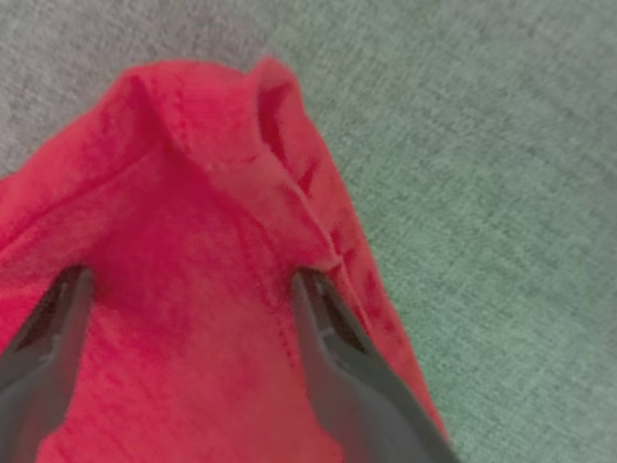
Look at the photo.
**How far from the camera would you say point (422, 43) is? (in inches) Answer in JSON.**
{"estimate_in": 3.5}

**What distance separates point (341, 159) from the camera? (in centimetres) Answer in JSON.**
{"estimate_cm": 9.2}

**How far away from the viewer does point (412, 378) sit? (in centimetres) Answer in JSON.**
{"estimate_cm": 10.6}

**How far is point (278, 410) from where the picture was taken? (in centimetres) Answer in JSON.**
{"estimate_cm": 10.7}

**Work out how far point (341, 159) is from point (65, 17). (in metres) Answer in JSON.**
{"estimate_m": 0.054}

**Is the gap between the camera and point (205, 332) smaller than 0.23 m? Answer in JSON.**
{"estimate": true}

